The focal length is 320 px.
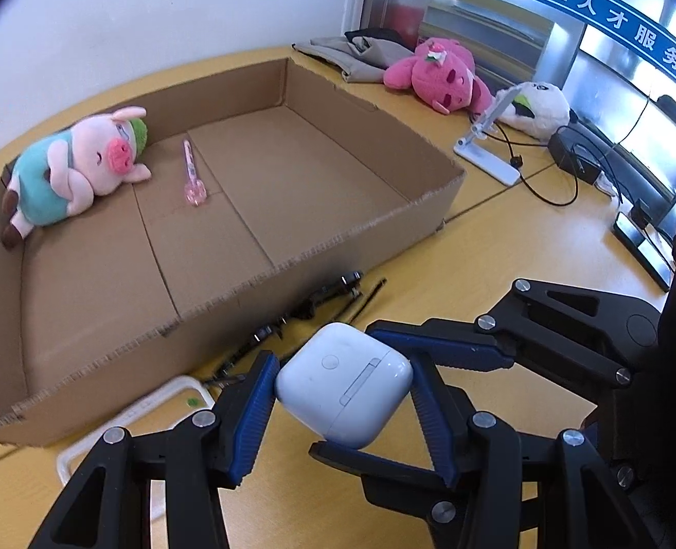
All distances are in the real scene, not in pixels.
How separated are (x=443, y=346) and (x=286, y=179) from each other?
272 millimetres

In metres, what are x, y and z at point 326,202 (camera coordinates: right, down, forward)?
(-0.012, -0.073, 0.316)

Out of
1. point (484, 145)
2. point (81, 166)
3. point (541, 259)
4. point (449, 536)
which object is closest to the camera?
point (449, 536)

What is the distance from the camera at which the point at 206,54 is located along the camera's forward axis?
0.64 m

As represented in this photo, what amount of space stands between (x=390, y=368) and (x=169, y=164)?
0.36 m

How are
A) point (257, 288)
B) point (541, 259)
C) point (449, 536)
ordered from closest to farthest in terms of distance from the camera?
point (449, 536), point (257, 288), point (541, 259)

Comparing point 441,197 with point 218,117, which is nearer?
point 441,197

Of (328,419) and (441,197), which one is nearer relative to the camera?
(328,419)

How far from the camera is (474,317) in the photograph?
261 millimetres

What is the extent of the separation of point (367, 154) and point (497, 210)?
0.18 meters

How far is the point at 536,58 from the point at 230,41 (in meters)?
0.80

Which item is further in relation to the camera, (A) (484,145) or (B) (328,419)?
(A) (484,145)

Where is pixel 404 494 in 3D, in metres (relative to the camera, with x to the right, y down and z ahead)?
(0.020, 0.068, 0.079)

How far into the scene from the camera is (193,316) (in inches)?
5.65

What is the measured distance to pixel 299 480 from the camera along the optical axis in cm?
17.0

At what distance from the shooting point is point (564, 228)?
1.199ft

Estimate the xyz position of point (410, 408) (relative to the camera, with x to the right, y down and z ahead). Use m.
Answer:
(0.052, 0.095, 0.207)

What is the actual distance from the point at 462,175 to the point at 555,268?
183 millimetres

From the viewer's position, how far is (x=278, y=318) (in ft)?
0.71

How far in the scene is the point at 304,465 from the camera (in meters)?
0.18

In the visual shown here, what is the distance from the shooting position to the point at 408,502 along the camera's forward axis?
0.253ft

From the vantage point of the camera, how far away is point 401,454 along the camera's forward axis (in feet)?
0.61
